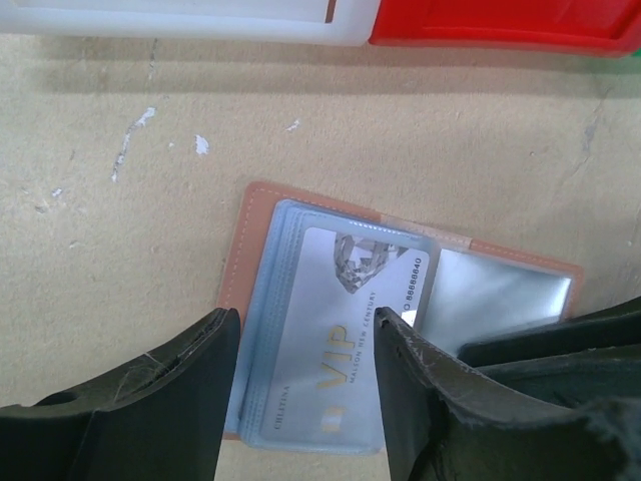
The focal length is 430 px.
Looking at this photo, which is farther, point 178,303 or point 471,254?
point 471,254

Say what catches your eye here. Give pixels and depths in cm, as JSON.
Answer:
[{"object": "card holder", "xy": [243, 250], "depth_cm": 17.3}]

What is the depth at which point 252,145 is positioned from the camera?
17.0cm

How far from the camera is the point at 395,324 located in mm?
120

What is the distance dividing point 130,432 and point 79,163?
12.0cm

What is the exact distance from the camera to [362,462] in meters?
0.196

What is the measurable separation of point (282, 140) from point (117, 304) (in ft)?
0.292

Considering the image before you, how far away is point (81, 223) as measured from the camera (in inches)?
6.16

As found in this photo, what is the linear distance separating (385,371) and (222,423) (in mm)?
49

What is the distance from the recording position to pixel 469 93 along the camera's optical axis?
0.193m

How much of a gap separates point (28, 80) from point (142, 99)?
3.7cm

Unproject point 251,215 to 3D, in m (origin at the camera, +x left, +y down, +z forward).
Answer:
(0.027, -0.010, 0.172)

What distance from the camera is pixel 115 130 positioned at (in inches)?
6.17

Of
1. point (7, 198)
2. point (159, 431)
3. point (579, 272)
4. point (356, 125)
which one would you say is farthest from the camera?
point (579, 272)

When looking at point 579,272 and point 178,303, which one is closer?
point 178,303

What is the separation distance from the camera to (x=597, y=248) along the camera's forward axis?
22.1 cm

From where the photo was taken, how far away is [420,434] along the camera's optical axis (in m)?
0.078

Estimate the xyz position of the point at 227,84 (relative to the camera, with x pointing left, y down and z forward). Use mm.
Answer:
(35, -60, 166)
